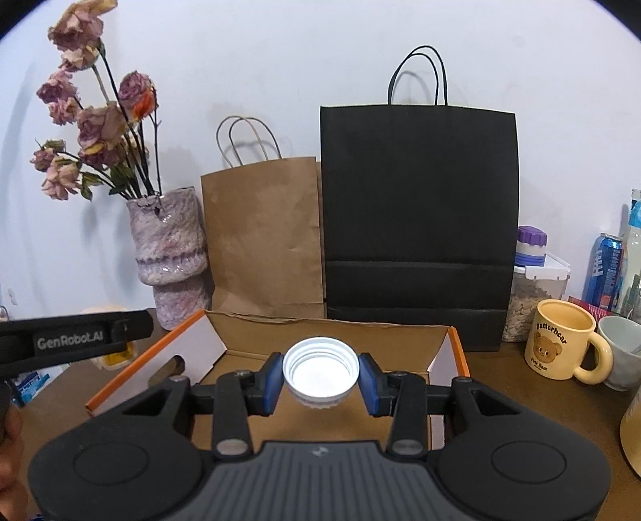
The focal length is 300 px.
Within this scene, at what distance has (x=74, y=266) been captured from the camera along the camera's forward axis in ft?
2.107

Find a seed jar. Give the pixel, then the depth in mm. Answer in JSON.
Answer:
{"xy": [529, 296], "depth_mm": 348}

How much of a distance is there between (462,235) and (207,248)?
399 mm

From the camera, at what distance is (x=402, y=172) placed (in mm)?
325

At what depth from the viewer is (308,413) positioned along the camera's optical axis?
301 millimetres

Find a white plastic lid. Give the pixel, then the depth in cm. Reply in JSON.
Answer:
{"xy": [321, 370], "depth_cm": 14.2}

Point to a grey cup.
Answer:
(622, 353)

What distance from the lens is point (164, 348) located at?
311 mm

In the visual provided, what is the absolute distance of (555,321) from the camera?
32.6 cm

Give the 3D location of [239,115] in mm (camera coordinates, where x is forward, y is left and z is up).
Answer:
(430, 141, 295)

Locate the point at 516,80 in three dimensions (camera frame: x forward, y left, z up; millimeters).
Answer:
(317, -319, 342)

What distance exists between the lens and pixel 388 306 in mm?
386

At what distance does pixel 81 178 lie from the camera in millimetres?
350

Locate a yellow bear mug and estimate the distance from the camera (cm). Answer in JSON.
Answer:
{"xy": [565, 346], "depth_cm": 27.0}

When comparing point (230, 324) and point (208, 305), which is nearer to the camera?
point (230, 324)

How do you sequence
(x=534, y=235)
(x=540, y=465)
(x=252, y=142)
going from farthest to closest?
1. (x=252, y=142)
2. (x=534, y=235)
3. (x=540, y=465)

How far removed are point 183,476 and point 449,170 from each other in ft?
1.199

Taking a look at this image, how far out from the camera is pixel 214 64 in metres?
0.396

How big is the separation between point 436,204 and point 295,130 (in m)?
0.255

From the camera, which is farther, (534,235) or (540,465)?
(534,235)

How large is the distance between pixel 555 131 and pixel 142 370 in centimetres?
69.3
